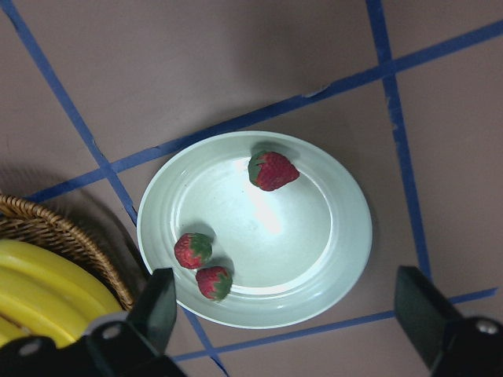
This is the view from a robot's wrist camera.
I'm wondering whether the plate is less wide than 40 centimeters. (Y/N)
Answer:
Y
In this picture, how far from the camera is the plate? Report lengths in cm.
Answer:
32.5 centimeters
